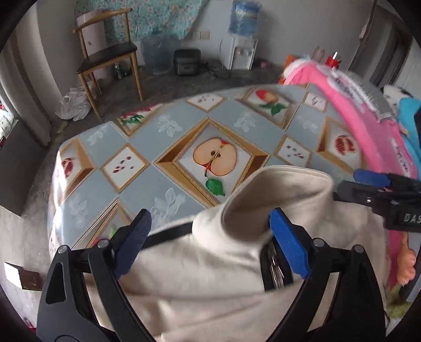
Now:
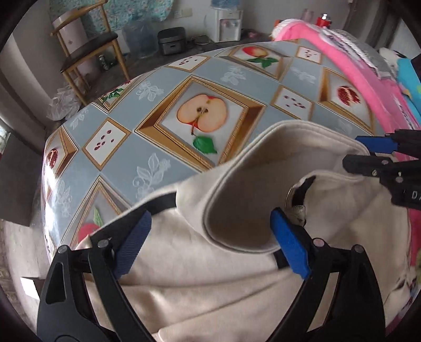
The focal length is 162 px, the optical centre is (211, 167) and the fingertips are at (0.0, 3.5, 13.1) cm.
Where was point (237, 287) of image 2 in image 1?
[230, 303]
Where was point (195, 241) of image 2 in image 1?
[201, 264]
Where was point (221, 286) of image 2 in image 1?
[218, 301]
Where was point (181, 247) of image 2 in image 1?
[189, 268]
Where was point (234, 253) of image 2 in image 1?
[230, 276]
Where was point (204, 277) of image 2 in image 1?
[205, 293]
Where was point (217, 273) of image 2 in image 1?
[215, 290]
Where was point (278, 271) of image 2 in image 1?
[265, 293]
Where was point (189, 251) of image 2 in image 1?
[195, 271]
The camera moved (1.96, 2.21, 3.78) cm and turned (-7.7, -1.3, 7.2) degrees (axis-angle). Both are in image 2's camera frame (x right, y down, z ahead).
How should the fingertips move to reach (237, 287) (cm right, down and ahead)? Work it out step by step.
Match in image 1: (230, 303)
Lens distortion: too large to triangulate
Estimated depth ≈ 11.1 cm
Right of the camera ≈ 2.3 cm
Down from the camera ≈ 10.5 cm
From the fingertips = (right, down, depth) - fingertips = (2.3, 10.5, 11.1) - (0.0, 3.5, 13.1) = (2.3, 7.0, -2.0) cm
Between the fingers? no
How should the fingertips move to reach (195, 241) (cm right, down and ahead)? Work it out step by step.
Match in image 1: (201, 264)
Lens distortion: too large to triangulate
Estimated depth ≈ 13.4 cm
Right of the camera ≈ -1.5 cm
Down from the camera ≈ 6.7 cm
From the fingertips = (right, down, depth) - fingertips = (-1.5, 6.7, 13.4) - (0.0, 3.5, 13.1) = (-1.5, 3.2, 0.3) cm
Between the fingers? no
